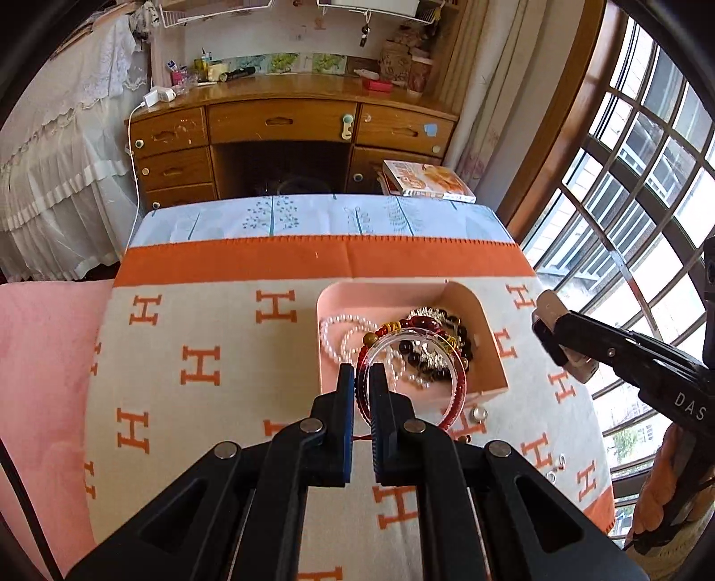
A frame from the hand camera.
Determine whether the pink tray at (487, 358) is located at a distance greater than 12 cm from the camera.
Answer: yes
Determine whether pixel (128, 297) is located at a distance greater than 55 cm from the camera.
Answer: no
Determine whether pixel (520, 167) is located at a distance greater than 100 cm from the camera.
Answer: no
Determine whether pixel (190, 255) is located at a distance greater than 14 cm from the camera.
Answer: yes
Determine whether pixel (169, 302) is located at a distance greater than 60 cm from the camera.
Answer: no
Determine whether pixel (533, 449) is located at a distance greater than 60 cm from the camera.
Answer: no
